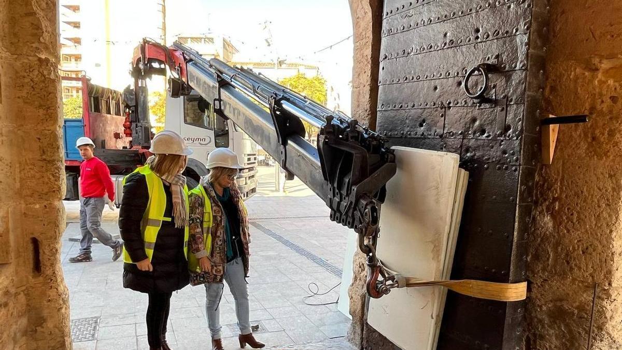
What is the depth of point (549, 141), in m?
2.07
